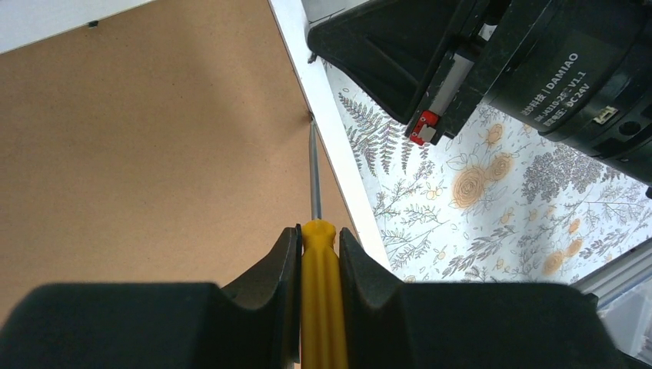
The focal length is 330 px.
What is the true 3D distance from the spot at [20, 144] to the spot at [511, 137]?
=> ~38.3 cm
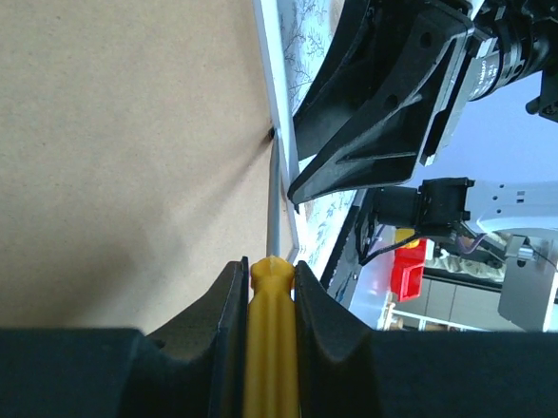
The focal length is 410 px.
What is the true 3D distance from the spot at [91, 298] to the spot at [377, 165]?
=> ~18.7 cm
